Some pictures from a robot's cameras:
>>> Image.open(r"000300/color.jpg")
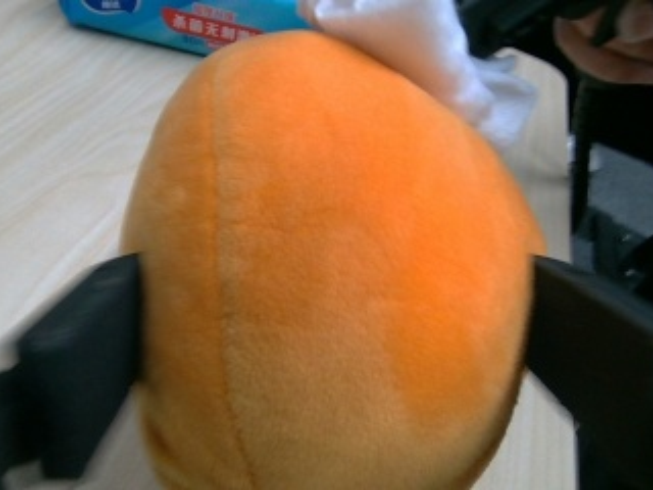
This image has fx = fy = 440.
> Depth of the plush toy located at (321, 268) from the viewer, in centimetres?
about 6.9 cm
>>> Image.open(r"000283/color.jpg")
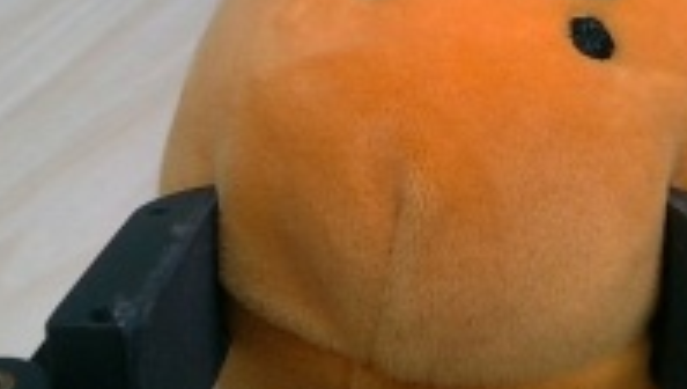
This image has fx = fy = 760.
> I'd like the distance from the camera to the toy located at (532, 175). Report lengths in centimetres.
about 7.5 cm
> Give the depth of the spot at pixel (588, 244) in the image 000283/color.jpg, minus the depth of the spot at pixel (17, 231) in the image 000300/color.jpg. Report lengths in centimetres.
-10.2 cm
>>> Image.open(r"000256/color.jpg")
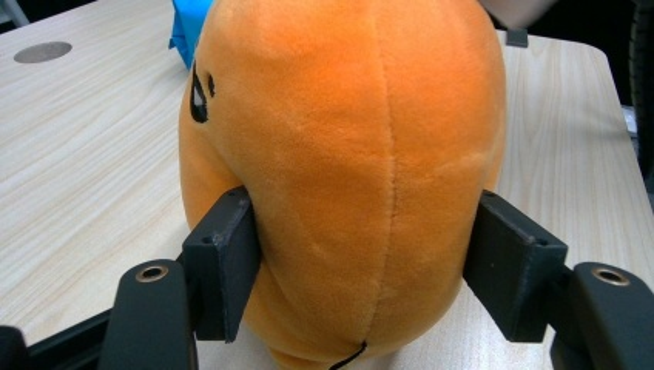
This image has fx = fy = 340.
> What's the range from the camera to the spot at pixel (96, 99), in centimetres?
about 27.2 cm
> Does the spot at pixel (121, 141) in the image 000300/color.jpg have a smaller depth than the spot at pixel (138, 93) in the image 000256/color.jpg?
yes
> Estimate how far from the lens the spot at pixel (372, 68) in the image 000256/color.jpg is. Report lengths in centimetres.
about 6.2 cm
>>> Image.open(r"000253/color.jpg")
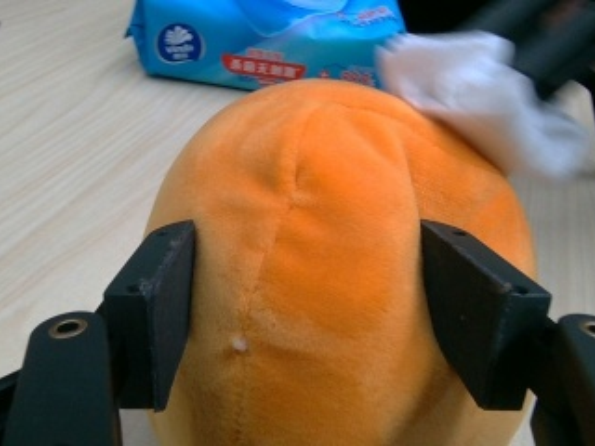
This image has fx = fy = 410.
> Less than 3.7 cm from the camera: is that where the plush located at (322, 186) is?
no
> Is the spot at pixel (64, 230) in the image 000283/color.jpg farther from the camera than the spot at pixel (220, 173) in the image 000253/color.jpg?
yes
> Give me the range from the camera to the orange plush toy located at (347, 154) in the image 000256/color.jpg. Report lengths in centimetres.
about 6.5 cm
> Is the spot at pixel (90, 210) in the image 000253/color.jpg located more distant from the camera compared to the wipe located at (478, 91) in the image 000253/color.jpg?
yes
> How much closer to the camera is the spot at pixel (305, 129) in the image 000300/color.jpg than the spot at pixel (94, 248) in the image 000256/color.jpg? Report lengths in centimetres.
10.0 cm
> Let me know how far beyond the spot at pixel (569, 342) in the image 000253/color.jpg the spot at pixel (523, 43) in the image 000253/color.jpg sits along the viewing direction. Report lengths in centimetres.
about 7.3 cm
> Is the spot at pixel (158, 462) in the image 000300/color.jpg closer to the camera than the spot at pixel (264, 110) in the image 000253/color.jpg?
yes
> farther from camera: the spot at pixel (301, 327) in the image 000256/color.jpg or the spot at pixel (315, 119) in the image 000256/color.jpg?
the spot at pixel (301, 327) in the image 000256/color.jpg
